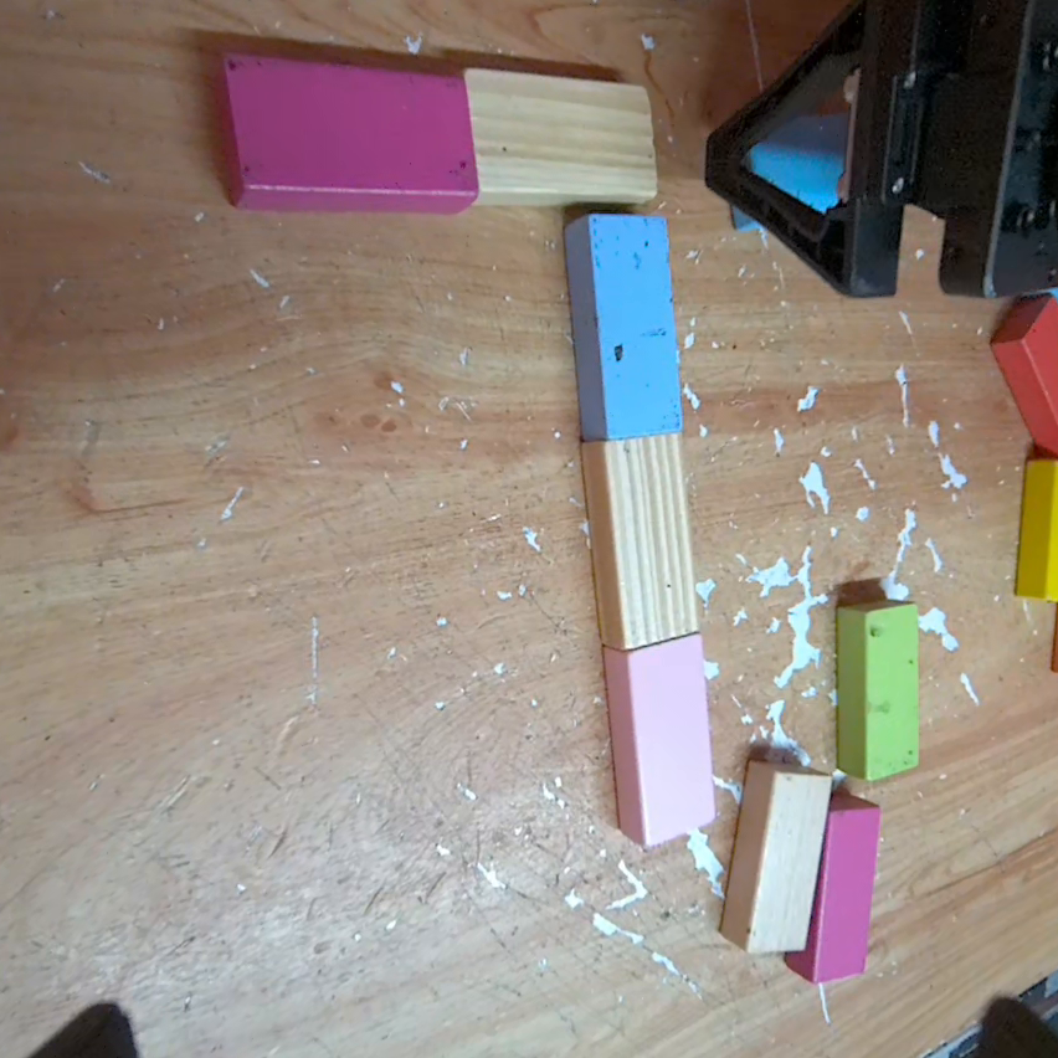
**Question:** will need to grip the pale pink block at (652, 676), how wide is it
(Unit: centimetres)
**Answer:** For the pale pink block at (652, 676), the width is 3.2cm.

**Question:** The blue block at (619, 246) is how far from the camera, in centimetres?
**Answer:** From the lens, the blue block at (619, 246) is about 24.3cm away.

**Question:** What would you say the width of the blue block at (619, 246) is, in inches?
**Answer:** From the image, the width of the blue block at (619, 246) is estimated at 1.2in.

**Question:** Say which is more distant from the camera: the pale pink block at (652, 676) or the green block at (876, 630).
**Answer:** Between the pale pink block at (652, 676) and the green block at (876, 630), the object deeper in the scene is the green block.

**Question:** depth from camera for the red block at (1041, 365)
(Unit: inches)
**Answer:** The camera sees the red block at (1041, 365) at a depth of 13.8in.

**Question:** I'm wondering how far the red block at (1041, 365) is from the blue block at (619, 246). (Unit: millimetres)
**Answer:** The blue block at (619, 246) and the red block at (1041, 365) sit about 213mm from each other.

